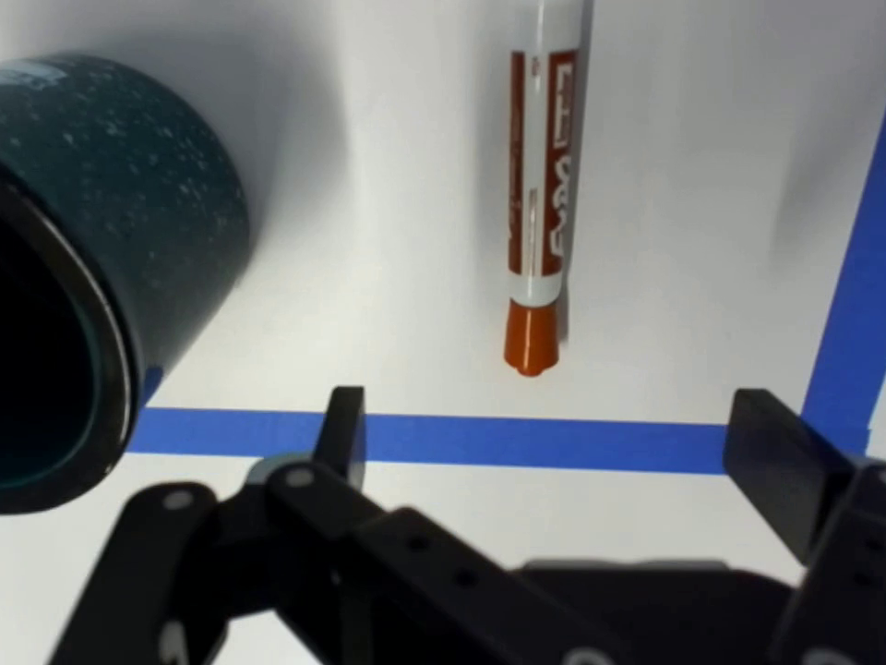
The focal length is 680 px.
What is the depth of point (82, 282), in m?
0.138
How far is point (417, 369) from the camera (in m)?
0.247
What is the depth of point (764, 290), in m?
0.214
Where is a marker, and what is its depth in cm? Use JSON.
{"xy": [544, 49], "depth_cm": 18.2}
